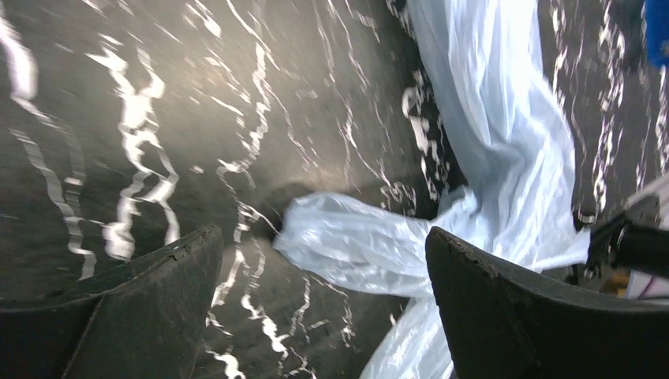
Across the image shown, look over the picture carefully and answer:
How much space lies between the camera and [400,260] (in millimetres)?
223

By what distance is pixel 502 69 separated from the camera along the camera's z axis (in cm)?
21.5

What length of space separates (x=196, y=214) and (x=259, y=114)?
0.236ft

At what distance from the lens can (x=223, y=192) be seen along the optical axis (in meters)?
0.209

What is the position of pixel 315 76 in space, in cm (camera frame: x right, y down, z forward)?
(-0.9, -7.7, 22.6)

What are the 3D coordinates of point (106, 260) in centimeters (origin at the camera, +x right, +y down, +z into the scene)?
(-12.2, 3.7, 18.5)

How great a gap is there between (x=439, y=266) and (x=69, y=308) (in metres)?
0.114

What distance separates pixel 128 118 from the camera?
0.595ft

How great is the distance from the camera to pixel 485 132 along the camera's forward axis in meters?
0.236

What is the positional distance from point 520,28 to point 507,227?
128mm

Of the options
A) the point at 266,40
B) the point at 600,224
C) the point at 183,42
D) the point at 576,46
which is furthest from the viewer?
the point at 600,224

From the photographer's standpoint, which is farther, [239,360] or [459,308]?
[239,360]

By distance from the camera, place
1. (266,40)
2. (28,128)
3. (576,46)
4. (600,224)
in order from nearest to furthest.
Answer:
(28,128) → (266,40) → (576,46) → (600,224)

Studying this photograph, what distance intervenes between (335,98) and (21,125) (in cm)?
17.2

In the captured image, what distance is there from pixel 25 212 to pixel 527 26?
303mm

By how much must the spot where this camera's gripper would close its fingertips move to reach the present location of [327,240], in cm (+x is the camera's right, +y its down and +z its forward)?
(0.2, 1.2, 6.6)

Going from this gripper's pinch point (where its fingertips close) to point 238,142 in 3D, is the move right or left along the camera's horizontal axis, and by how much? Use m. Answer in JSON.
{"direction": "left", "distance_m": 0.053}

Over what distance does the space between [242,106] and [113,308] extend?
6.10 inches

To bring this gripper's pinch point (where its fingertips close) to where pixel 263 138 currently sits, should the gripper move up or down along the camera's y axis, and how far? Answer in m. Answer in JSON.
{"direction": "up", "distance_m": 0.052}

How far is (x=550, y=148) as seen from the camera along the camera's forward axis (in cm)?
22.5

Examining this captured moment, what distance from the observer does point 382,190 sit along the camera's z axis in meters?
0.262

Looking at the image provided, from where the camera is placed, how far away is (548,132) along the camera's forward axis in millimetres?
225

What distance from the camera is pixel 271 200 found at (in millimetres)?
224

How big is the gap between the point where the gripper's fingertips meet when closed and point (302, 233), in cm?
6.9

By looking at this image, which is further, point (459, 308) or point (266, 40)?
point (266, 40)

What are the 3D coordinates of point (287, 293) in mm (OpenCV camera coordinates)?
(-28, 70, 237)

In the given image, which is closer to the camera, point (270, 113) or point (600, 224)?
point (270, 113)
